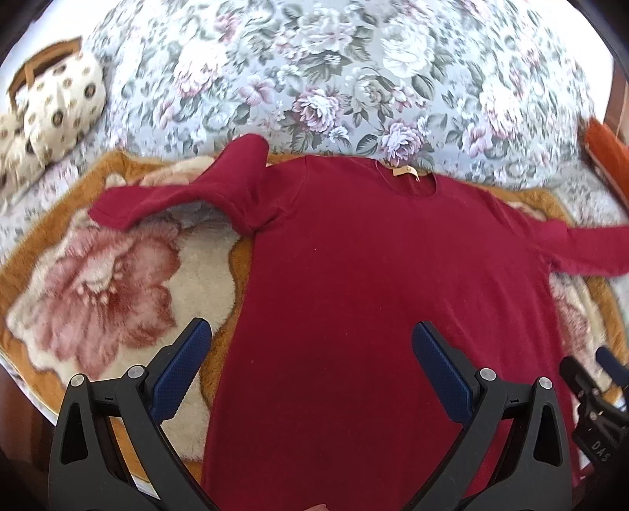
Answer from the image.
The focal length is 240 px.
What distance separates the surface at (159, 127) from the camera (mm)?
373 millimeters
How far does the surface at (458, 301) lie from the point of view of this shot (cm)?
19.5 centimeters
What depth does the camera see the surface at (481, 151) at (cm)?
35.3 centimeters
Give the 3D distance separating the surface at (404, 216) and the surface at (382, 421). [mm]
225 millimeters
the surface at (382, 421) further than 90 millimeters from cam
yes
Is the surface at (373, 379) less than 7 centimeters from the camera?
no
